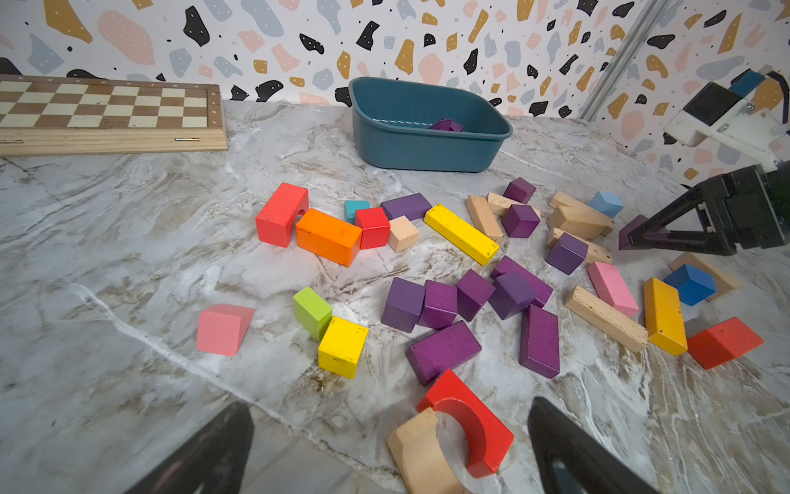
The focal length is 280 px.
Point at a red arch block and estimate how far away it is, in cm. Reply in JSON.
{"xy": [451, 398], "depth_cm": 18.7}
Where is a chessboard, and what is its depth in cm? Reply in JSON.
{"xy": [61, 115], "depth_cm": 28.8}
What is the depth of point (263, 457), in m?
0.169
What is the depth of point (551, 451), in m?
0.082
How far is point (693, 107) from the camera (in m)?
0.266
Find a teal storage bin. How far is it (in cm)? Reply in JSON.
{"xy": [396, 107], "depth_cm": 47.4}
